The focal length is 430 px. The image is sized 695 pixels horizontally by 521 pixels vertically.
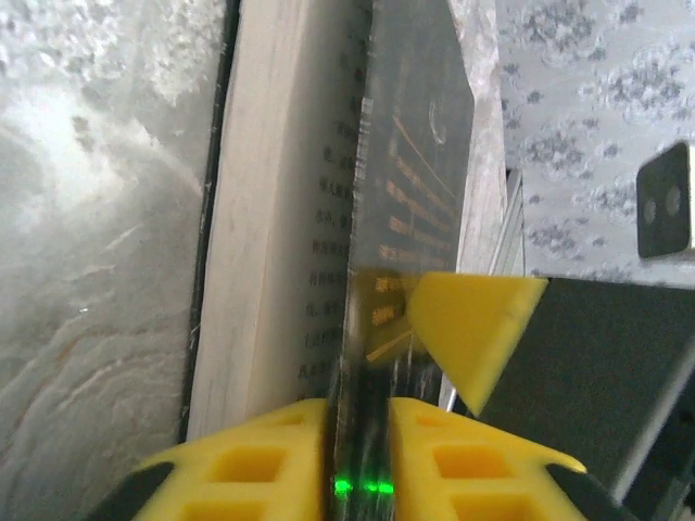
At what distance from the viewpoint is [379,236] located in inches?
3.51

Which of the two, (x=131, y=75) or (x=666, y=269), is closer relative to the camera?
(x=131, y=75)

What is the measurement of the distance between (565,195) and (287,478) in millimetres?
468

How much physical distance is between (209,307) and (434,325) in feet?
0.18

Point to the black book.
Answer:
[418, 163]

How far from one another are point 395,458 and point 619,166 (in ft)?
1.43

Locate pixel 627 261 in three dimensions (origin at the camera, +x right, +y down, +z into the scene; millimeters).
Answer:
(318, 0, 475)

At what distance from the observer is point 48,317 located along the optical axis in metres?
0.07

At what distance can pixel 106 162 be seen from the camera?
0.231 feet

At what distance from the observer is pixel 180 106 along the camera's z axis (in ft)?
0.27

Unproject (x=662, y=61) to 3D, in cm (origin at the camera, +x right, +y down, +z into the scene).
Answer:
(24.9, -15.6, 33.1)

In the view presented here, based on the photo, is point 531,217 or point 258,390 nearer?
point 258,390

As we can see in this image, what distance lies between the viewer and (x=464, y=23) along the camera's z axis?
0.726 feet

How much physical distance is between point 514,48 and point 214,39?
1.162 ft

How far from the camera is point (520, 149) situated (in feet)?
1.41

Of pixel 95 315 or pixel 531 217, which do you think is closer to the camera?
pixel 95 315

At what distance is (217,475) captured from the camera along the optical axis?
0.06m

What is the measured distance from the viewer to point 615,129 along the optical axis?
1.250 feet
